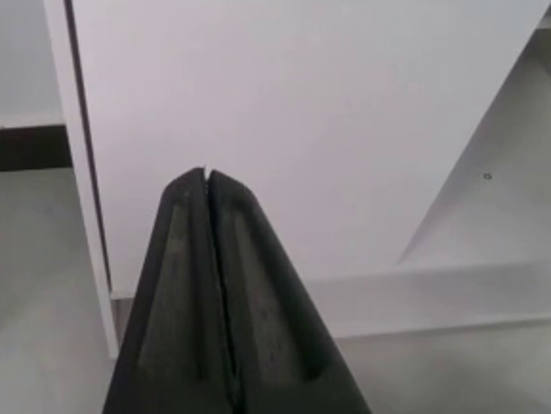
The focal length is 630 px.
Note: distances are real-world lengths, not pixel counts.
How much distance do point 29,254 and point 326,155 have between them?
0.391m

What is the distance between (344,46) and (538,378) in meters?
0.479

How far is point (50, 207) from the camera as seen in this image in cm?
69.2

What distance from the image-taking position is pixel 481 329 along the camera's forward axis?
27.76 inches

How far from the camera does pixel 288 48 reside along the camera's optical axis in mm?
337

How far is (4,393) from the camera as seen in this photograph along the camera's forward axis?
0.568m

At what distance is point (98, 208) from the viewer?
0.423m

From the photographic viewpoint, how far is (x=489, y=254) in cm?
58.1

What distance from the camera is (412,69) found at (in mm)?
371

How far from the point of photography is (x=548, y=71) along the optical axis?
0.708m

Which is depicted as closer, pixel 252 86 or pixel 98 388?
pixel 252 86

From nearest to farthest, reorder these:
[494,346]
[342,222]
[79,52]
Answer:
[79,52]
[342,222]
[494,346]

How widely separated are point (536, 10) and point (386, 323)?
380 millimetres

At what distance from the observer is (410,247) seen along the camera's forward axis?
57.4 centimetres

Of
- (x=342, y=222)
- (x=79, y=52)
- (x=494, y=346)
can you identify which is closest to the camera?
(x=79, y=52)

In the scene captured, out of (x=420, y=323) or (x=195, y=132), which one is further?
(x=420, y=323)

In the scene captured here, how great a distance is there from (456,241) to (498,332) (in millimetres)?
175

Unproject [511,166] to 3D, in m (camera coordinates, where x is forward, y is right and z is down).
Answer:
(0.635, 0.215, -0.037)

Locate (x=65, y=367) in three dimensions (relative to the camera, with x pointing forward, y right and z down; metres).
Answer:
(0.595, -0.209, 0.160)

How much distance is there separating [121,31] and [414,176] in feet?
0.781

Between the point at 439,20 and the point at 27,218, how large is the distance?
0.508 meters

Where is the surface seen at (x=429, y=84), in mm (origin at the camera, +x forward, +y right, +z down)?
(383, 86, -70)
